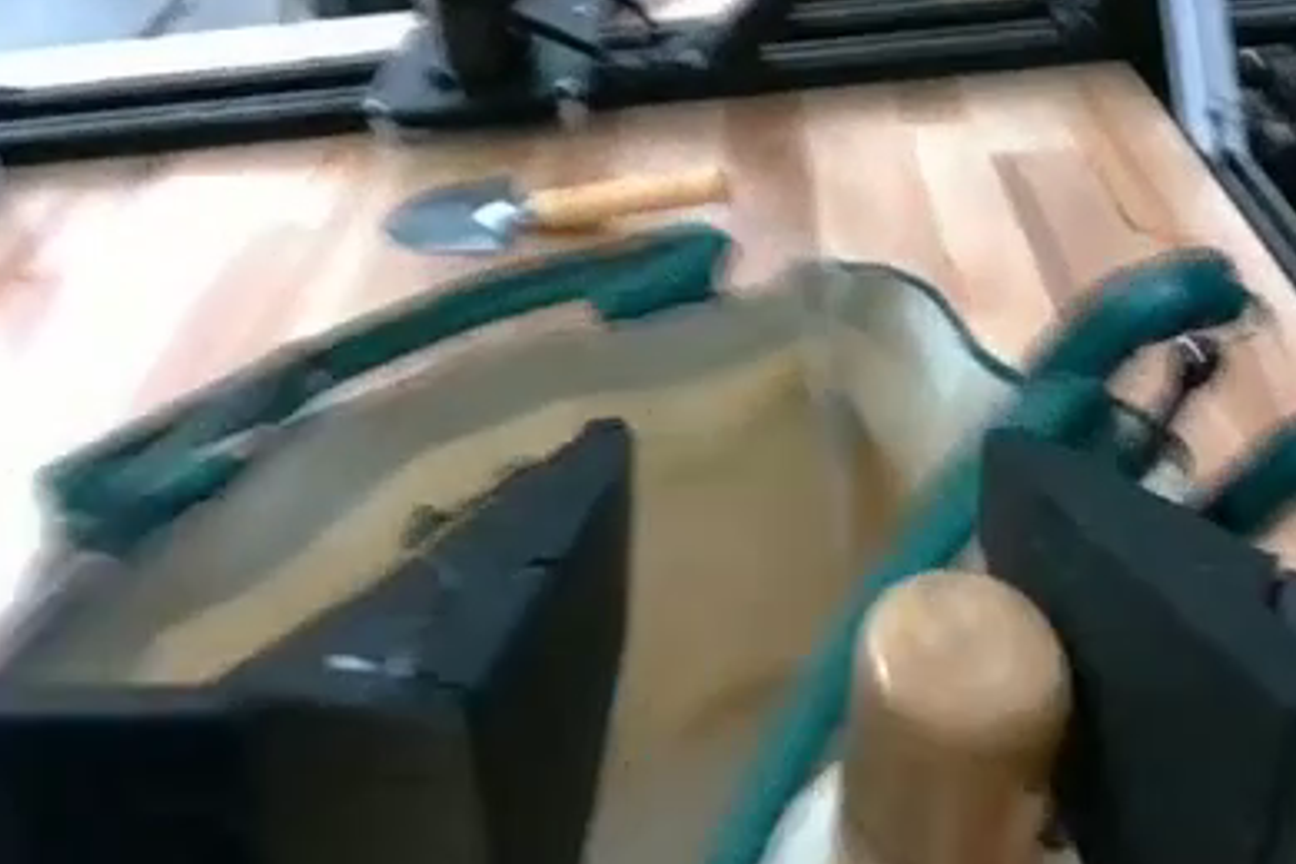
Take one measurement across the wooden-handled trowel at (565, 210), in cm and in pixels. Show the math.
Real span ~ 16.4 cm
Edges: (386, 221), (705, 203)
Span in pixels = sqrt((705 - 386)**2 + (221 - 203)**2) = 320 px
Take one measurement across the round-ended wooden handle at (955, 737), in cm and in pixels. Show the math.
Real span ~ 1.5 cm
Edges: (850, 724), (1054, 750)
Span in pixels = sqrt((1054 - 850)**2 + (750 - 724)**2) = 206 px
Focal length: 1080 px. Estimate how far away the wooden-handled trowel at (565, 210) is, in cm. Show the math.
Depth = focal length * real span / span in pixels = 1080 * 16.4 / 320 = 55.4 cm
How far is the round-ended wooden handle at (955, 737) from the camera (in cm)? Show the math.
Depth = focal length * real span / span in pixels = 1080 * 1.5 / 206 = 7.9 cm
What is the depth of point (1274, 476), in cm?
16.4
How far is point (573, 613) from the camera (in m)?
0.080
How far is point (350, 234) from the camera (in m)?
0.538
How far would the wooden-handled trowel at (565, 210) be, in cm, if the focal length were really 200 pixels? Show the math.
Depth = focal length * real span / span in pixels = 200 * 16.4 / 320 = 10.2 cm
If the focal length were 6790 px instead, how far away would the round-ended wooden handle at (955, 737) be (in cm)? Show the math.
Depth = focal length * real span / span in pixels = 6790 * 1.5 / 206 = 49.4 cm
